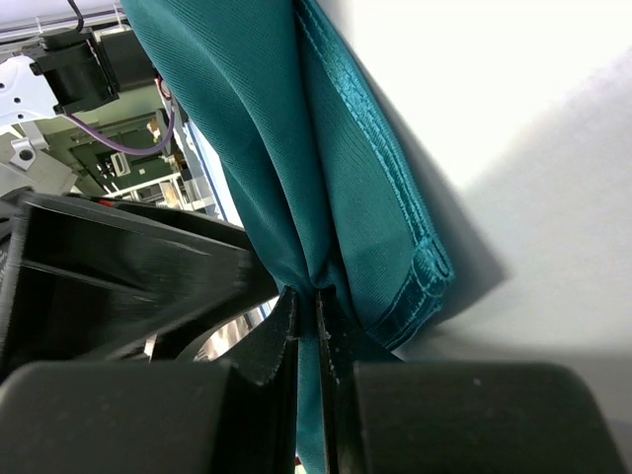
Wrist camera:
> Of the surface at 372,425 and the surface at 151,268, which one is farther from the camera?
surface at 151,268
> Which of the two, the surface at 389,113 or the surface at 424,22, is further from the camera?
surface at 389,113
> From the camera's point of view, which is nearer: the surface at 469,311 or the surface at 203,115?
surface at 469,311
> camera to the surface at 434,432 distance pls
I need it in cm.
3.3
